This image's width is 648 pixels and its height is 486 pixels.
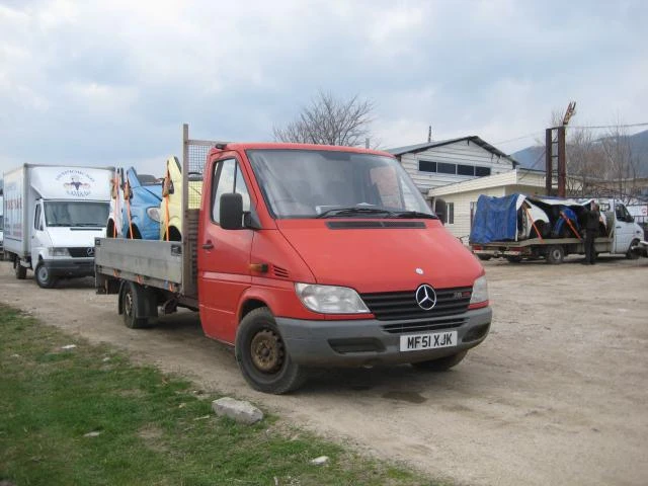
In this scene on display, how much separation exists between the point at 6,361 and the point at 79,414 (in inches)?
105

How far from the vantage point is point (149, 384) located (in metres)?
6.18

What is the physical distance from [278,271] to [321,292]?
49 cm

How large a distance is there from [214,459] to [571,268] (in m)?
17.3

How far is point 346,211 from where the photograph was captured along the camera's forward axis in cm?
601

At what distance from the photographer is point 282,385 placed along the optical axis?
18.3 feet

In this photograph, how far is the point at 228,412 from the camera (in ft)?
16.4

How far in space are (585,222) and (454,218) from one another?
36.8 feet

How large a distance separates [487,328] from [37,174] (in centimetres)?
1456

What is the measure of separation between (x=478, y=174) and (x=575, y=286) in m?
21.9

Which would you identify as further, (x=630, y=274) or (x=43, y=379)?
(x=630, y=274)

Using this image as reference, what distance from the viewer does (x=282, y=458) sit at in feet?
13.7

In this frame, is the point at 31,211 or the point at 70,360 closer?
the point at 70,360

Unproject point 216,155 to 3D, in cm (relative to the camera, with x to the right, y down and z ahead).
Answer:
(-114, -93, 677)

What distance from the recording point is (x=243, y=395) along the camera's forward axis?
570 centimetres

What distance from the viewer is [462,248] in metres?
6.19

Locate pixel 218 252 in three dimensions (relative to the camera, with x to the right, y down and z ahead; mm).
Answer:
(-1063, 97, 6410)

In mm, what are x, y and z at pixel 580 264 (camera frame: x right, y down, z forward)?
(8440, 716, 20984)

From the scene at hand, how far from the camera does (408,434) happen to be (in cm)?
465

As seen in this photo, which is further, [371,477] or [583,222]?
[583,222]

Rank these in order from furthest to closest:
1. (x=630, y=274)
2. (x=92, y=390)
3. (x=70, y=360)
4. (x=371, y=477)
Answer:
(x=630, y=274) > (x=70, y=360) > (x=92, y=390) > (x=371, y=477)

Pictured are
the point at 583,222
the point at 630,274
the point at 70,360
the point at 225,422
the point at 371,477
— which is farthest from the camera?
the point at 583,222

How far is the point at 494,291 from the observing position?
1391 cm
